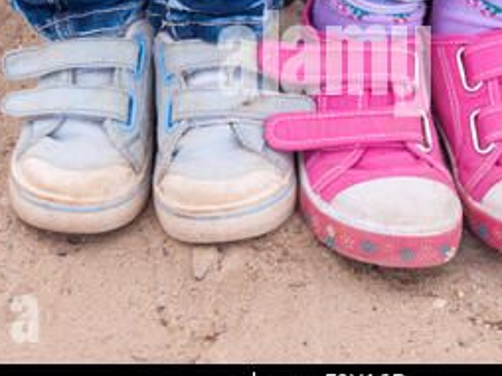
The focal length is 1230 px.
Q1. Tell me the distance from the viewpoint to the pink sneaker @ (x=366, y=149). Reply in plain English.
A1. It's 62.6 cm away.

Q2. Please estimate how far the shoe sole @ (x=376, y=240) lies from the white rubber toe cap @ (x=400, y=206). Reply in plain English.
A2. Around 2.0 cm.

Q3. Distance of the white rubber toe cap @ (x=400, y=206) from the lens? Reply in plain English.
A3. Approximately 59.6 cm.

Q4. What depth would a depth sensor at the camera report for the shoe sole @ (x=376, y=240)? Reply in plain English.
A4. It's roughly 59.3 cm from the lens.

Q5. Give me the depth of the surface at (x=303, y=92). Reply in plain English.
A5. 66.4 cm.

